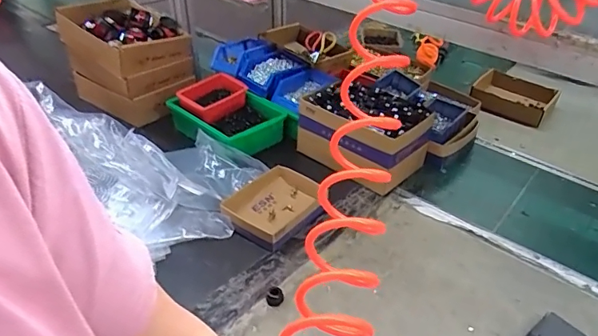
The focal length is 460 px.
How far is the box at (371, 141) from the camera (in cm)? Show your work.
Endpoints: (301, 98), (424, 162)
Real size ≈ 31.7 cm
Apparent size = sqrt((424 - 301)^2 + (162 - 98)^2) = 139 px
Depth = focal length * real size / apparent size = 460 * 31.7 / 139 = 104.9 cm
